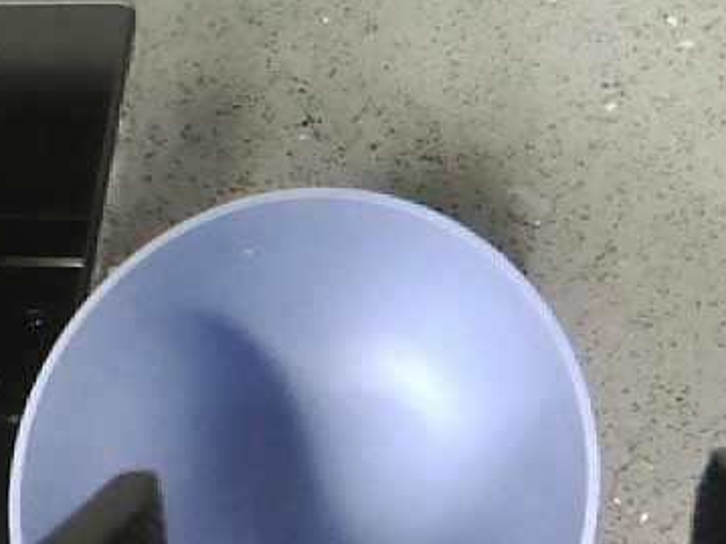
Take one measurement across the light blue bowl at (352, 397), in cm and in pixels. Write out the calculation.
Physical size ≈ 14.8 cm
Opposite edges: (13, 480), (597, 480)
Size in the image = 597 − 13 = 584 px
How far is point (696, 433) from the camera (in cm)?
31.0
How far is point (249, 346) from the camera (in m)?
0.309
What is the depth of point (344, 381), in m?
0.315
